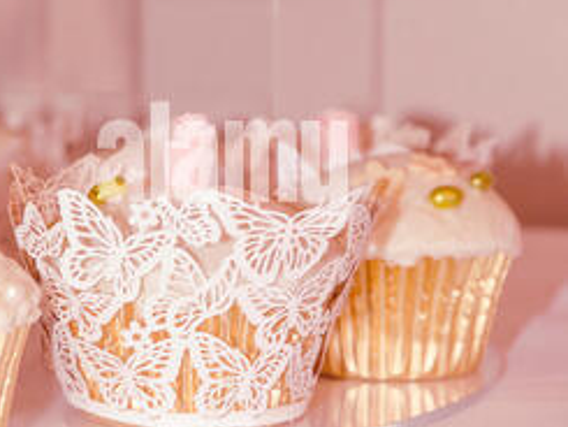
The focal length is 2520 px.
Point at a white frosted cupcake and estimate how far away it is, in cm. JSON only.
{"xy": [427, 268], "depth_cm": 62.7}
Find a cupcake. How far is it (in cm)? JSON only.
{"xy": [184, 284], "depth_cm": 56.8}
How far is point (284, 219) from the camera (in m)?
0.568
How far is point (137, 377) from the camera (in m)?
0.579
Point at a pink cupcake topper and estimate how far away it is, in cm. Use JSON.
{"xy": [193, 154], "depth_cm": 58.5}
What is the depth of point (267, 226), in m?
0.567
